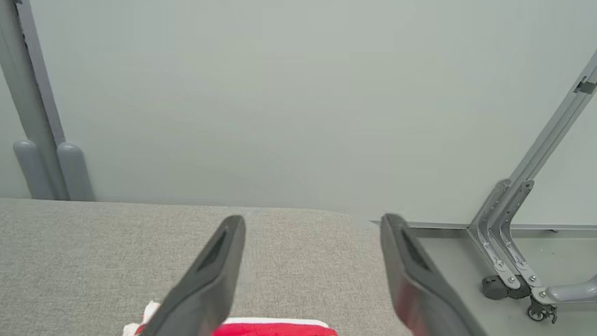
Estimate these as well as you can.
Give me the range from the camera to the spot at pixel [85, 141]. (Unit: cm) 61.5 centimeters.
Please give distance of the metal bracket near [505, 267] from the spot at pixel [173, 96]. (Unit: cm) 84.6 centimeters.
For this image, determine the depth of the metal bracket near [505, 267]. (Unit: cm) 80.9 centimeters.
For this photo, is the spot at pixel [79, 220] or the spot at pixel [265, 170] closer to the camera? The spot at pixel [79, 220].
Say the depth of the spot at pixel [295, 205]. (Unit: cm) 77.0 centimeters.
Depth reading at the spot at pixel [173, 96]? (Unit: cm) 58.9 centimeters.
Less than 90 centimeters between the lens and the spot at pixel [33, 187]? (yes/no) Yes.
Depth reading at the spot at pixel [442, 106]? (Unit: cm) 67.3 centimeters.
